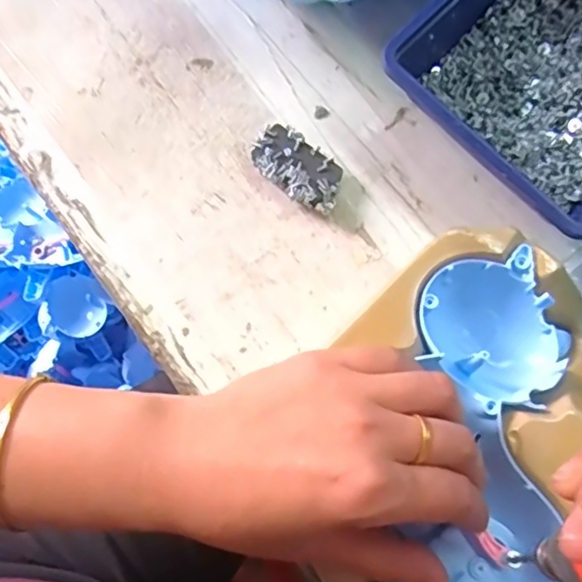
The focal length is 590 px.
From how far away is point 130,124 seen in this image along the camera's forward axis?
0.357 meters

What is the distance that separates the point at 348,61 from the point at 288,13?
0.051 metres

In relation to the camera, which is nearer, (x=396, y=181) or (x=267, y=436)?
(x=267, y=436)

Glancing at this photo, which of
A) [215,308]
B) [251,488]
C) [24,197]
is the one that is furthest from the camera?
[24,197]

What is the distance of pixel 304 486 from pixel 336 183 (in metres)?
0.183

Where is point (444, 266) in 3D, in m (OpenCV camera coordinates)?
(0.073, -0.012, 0.284)

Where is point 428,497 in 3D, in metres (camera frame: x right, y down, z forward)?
(0.050, 0.076, 0.217)

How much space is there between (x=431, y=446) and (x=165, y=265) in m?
0.181

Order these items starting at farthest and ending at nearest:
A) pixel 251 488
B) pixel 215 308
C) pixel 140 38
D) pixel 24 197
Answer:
pixel 24 197 > pixel 140 38 > pixel 215 308 > pixel 251 488

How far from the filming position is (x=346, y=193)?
1.136ft

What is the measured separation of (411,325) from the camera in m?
0.276

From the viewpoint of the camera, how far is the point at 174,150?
1.166ft

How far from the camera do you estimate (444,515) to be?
221mm

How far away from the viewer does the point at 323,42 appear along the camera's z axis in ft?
1.231

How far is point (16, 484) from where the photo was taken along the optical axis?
21.9 centimetres

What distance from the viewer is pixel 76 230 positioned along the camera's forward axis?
1.119 feet

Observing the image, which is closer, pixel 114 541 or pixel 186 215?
pixel 186 215

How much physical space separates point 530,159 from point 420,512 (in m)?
0.210

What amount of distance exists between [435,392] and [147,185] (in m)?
0.207

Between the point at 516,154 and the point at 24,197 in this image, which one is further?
the point at 24,197

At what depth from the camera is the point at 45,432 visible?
22.6 cm

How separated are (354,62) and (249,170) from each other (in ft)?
0.327

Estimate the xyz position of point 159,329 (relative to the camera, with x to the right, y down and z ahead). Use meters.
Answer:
(-0.072, 0.021, 0.325)
